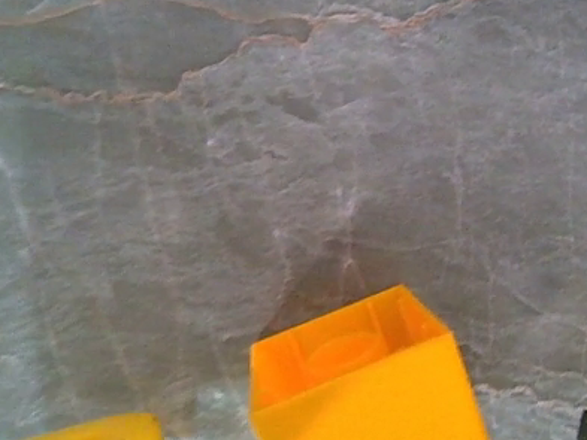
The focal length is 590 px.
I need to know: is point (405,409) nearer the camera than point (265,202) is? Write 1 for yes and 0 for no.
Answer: 1
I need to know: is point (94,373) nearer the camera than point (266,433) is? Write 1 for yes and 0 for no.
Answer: 0
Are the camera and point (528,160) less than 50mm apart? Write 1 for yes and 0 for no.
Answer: 0
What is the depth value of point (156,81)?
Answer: Approximately 107mm.
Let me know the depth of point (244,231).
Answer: Approximately 111mm.
